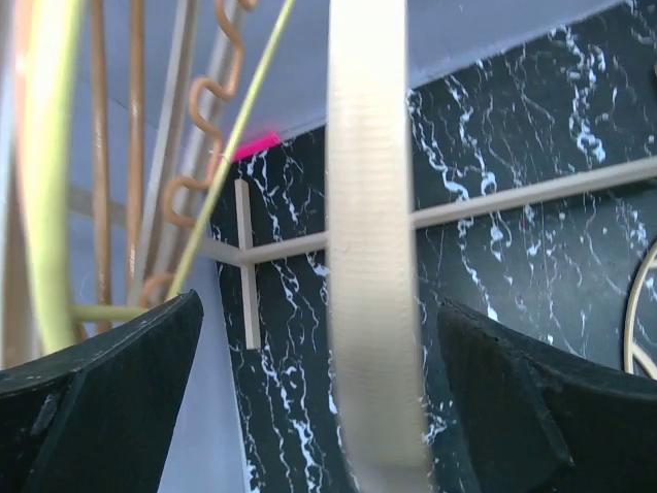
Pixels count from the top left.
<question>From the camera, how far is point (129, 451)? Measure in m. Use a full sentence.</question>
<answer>The distance between the camera and point (129, 451) comes out to 0.094 metres.</answer>
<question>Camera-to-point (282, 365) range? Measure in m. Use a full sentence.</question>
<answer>From where the picture was taken, point (282, 365) is about 0.592 metres away.</answer>
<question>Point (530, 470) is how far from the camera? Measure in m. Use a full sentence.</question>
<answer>From the viewpoint of this photo, point (530, 470) is 0.080 metres away.</answer>
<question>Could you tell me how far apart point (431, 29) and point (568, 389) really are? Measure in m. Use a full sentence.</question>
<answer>The 3D distance between point (431, 29) and point (568, 389) comes to 0.576 metres.</answer>
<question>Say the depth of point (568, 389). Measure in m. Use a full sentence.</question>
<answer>Point (568, 389) lies at roughly 0.068 metres from the camera.</answer>
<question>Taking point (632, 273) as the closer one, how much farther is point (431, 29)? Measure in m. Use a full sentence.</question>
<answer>Point (431, 29) is farther from the camera than point (632, 273) by 0.071 metres.</answer>
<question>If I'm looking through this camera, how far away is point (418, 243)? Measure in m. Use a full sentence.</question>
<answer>The z-distance from the camera to point (418, 243) is 0.562 metres.</answer>
